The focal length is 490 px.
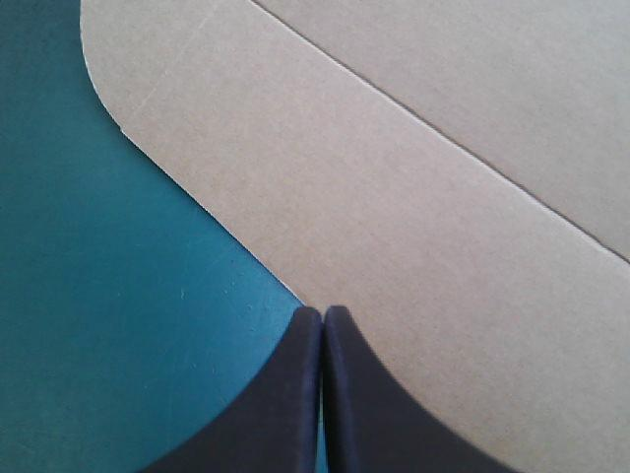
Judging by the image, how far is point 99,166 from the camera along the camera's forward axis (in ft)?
0.882

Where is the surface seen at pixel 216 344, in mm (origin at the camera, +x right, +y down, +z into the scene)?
(-45, 61, 226)

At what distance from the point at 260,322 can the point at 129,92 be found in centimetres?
15.3

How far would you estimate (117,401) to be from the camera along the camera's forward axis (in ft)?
0.730

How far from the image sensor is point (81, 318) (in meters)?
0.239

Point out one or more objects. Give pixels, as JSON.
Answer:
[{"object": "flat lid", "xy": [413, 197]}]

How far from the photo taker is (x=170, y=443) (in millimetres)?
213

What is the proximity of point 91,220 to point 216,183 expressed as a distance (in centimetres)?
7.0

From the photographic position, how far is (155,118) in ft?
0.888

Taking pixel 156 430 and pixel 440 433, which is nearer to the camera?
pixel 440 433

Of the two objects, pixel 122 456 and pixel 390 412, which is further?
pixel 122 456

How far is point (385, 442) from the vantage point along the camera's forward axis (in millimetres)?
66

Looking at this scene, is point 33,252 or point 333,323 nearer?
point 333,323

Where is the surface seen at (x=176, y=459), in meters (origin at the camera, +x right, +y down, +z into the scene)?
(-0.017, 0.031, 0.061)

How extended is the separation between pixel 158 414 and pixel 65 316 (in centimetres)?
6.9

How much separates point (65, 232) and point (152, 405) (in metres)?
0.102

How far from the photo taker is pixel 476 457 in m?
0.062

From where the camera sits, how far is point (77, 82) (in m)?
0.290
